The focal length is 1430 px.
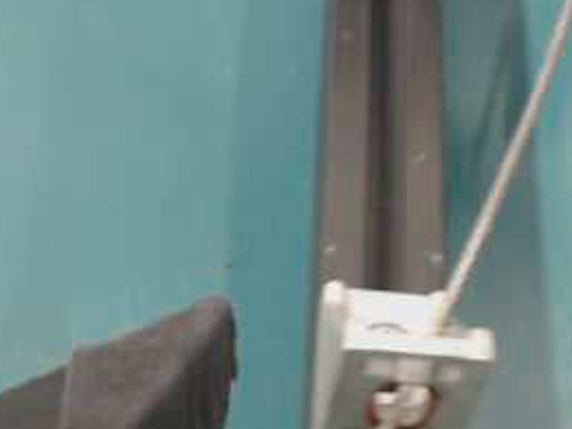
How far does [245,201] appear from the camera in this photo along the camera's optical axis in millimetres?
275

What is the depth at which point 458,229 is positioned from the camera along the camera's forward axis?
27.7 cm

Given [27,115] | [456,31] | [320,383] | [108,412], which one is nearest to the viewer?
[108,412]

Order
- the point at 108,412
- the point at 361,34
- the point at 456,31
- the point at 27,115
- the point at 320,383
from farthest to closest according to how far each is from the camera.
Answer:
the point at 456,31
the point at 27,115
the point at 361,34
the point at 320,383
the point at 108,412

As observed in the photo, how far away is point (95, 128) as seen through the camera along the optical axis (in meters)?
0.282

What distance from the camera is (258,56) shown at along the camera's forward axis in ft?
0.981

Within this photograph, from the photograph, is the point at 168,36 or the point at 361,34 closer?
the point at 361,34

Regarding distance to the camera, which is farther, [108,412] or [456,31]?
[456,31]

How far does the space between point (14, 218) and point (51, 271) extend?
14 mm

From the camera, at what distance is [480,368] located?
0.181 metres

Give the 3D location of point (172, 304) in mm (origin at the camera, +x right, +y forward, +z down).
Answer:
(-20, 258, 16)

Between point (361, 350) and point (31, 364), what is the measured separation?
0.284 ft

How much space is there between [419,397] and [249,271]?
8.3 cm

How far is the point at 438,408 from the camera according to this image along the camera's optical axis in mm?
188

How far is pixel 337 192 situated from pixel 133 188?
0.057 metres

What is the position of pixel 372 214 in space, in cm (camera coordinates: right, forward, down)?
(1.4, 22.9, 0.0)

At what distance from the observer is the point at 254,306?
260 mm

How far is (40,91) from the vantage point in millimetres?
286

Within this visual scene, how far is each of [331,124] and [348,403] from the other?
6.5cm

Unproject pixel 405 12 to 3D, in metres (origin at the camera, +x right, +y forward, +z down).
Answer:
(0.022, 0.258, -0.036)

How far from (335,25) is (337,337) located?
84mm

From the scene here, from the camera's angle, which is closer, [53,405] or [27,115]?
[53,405]

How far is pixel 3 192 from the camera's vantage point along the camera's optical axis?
10.63 inches
